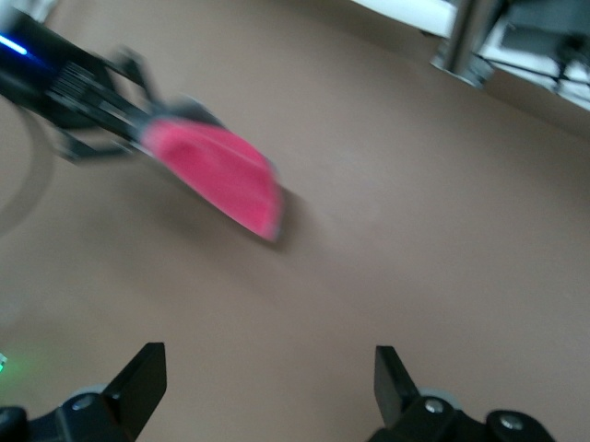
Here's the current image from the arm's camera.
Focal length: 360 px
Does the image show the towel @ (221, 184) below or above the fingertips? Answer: Above.
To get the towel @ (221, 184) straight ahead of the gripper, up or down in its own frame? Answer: Up.
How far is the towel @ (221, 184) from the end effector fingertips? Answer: Approximately 28.6 cm.
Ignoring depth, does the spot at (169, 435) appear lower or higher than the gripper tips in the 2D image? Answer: Lower.
